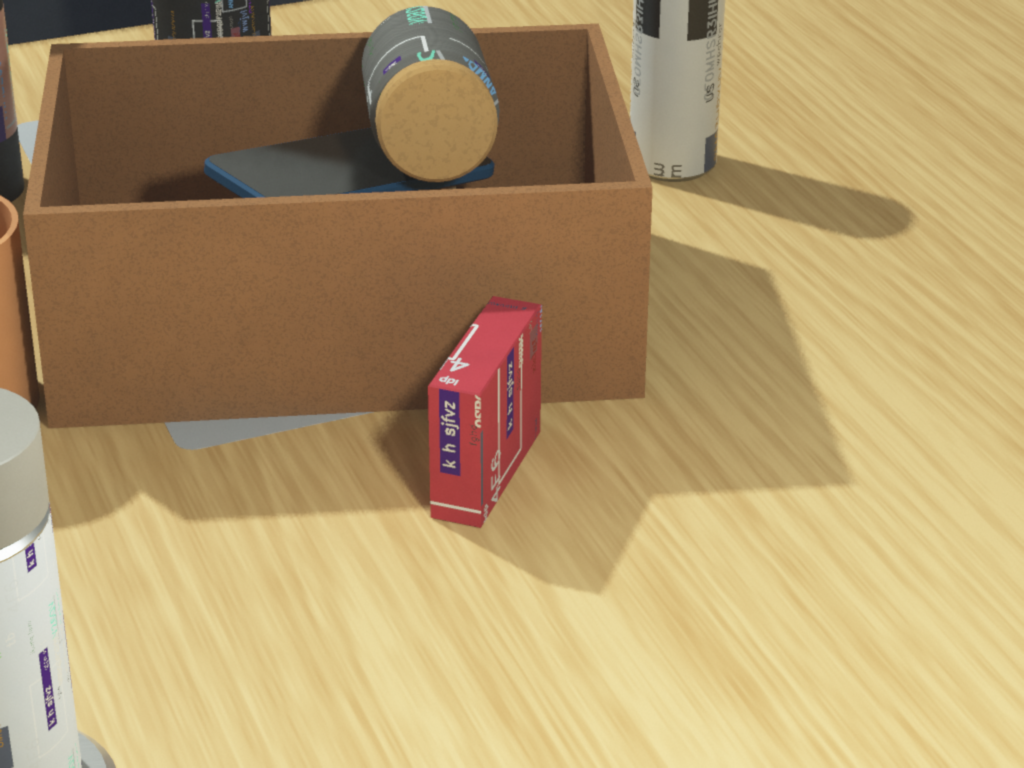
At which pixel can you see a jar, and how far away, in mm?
[429,94], 1170 mm

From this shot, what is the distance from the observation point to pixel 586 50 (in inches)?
51.59

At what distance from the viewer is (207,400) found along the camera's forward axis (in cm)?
117.9

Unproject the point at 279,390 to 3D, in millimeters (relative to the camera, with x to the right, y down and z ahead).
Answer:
(-116, 3, 1181)

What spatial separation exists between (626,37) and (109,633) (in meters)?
0.70

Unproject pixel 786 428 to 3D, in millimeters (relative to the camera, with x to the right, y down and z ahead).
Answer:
(137, 22, 1181)

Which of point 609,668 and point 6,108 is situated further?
point 6,108

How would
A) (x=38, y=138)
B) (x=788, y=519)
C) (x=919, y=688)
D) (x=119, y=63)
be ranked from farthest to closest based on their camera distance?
(x=119, y=63) > (x=38, y=138) > (x=788, y=519) > (x=919, y=688)

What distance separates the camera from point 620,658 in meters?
1.02

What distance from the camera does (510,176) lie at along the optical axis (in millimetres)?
1347

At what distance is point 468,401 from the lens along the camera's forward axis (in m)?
1.07

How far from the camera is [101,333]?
115.3cm

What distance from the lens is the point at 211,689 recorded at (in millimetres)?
1006

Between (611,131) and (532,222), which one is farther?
(611,131)

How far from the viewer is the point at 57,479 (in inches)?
44.93

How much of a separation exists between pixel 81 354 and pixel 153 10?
38.1cm

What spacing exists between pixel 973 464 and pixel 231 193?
44.9cm

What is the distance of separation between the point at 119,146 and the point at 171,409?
20.2cm
